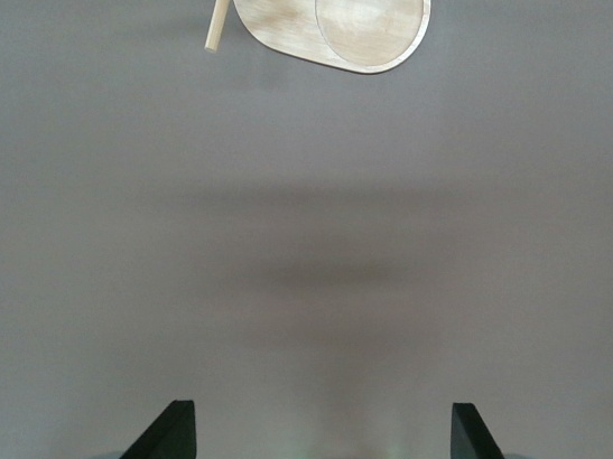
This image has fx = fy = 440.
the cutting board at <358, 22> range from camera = 48.2 centimeters
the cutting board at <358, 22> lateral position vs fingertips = right by 1.5 centimeters
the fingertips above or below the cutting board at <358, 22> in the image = below
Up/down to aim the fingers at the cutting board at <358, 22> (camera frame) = up
